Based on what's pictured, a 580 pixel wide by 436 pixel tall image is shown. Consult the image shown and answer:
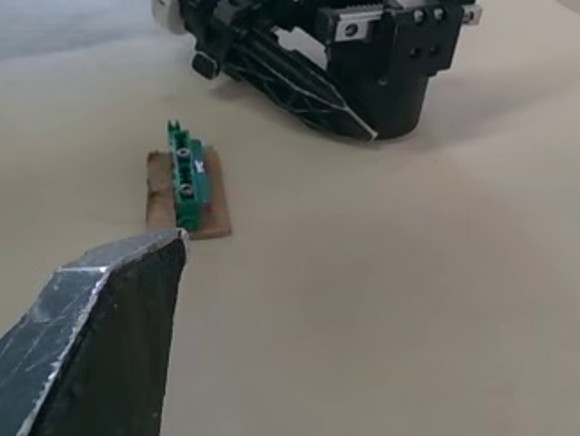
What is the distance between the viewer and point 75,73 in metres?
0.33

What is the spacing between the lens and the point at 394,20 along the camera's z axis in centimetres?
26.7

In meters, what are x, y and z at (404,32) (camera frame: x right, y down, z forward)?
(0.046, -0.074, 0.272)

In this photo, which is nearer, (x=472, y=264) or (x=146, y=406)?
(x=146, y=406)

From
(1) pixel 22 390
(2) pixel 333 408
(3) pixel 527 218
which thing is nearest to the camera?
(1) pixel 22 390

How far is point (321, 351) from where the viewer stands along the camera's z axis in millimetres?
226

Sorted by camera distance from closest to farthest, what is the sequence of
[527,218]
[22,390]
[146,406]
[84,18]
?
[22,390] < [146,406] < [527,218] < [84,18]

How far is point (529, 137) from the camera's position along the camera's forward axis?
0.32 metres

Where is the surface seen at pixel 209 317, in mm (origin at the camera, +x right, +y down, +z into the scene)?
(-25, 32, 233)

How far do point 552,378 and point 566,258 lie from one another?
0.06 meters

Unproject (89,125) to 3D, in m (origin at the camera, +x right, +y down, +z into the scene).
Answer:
(-0.083, -0.039, 0.301)

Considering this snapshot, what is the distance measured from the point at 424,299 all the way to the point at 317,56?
0.15 metres

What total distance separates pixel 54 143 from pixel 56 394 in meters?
0.24

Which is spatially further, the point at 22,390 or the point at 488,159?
the point at 488,159

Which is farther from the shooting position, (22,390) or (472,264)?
(472,264)

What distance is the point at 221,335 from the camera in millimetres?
228

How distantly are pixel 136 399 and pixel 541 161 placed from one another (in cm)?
26.6

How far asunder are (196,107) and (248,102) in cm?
2.4

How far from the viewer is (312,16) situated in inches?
11.39

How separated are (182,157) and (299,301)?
0.08m

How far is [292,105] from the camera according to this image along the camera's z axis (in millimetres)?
307

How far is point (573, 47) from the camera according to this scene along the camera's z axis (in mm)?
394

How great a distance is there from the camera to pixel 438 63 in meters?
0.29
